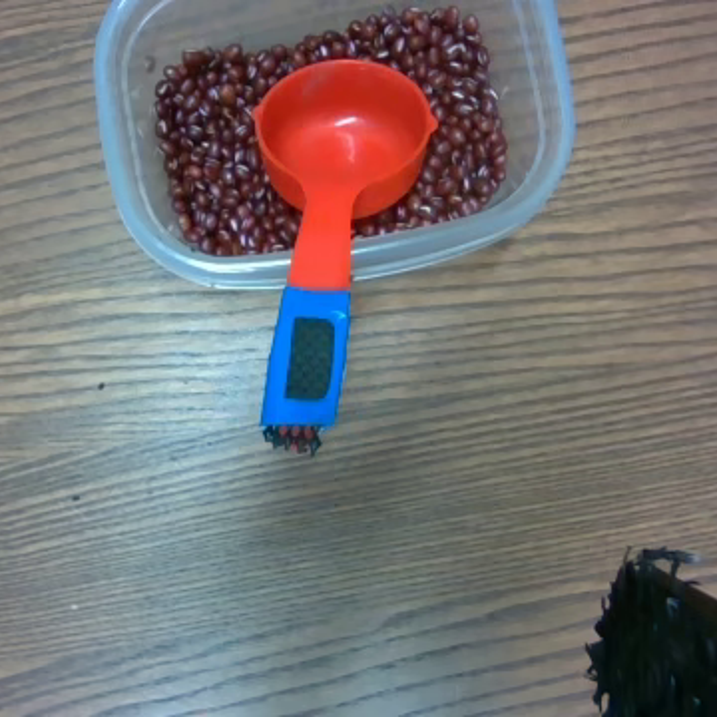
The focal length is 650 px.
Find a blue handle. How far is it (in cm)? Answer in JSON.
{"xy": [313, 321], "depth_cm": 20.1}
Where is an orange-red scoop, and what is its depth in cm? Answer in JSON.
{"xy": [345, 120], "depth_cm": 26.4}
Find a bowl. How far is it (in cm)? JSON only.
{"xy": [534, 86], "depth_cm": 22.8}
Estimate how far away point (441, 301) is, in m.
0.291
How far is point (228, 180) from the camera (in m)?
0.265
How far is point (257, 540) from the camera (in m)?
0.291
